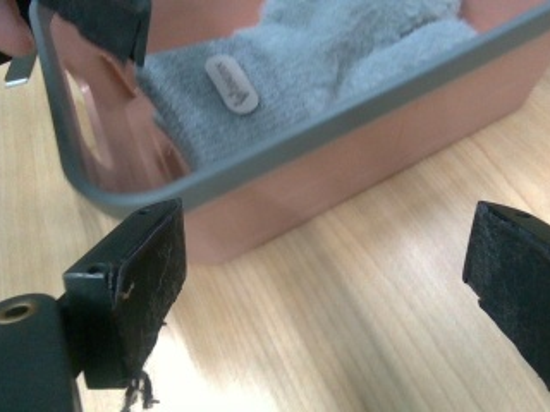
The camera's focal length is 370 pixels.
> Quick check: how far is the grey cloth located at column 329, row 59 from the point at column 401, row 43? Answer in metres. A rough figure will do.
I get 0.04 m.
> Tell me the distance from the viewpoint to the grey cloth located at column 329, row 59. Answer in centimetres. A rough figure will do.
The camera is 21 cm from the grey cloth located at column 329, row 59.
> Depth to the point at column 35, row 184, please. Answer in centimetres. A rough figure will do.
About 27 cm.
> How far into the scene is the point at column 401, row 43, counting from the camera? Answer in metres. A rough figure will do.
The camera is 0.20 m from the point at column 401, row 43.
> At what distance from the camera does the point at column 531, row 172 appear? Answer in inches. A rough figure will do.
Estimated at 8 in.
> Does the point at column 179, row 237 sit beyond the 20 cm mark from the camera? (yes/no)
No
